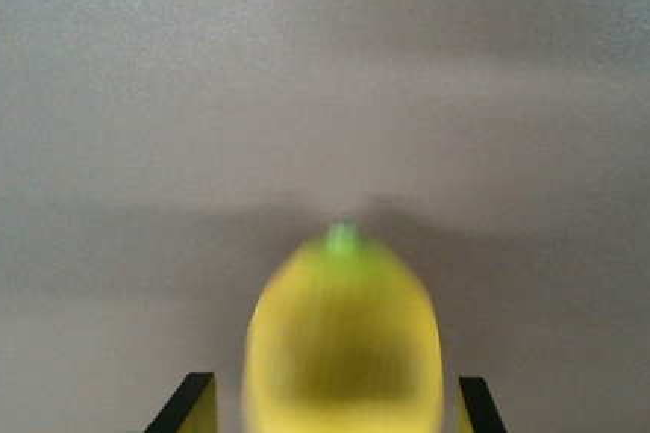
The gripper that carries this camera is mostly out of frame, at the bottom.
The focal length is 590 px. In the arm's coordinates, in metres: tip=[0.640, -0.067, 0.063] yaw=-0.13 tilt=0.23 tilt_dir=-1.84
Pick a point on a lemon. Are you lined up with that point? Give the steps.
Lemon: at (343, 373)
Spot straight below the gripper: (336, 419)
Gap right in the image: about 0.003 m
Gap up in the image: about 0.015 m
Image right, in the arm's axes = (cos(yaw), sin(yaw)) = (cos(-0.13), sin(-0.13)) = (0.992, -0.130)
Image up, in the arm's axes = (-sin(yaw), cos(yaw)) = (0.130, 0.992)
Move = gap right * image right + gap up * image up = 0.003 * (0.992, -0.130) + 0.015 * (0.130, 0.992) = (0.005, 0.014) m
Goal = tip + move = (0.640, -0.067) + (0.005, 0.014) = (0.645, -0.053) m
Length of the move = sqrt(0.005^2 + 0.014^2) = 0.015 m
Lined up (within 0.02 m)? 0.015 < 0.02, so yes
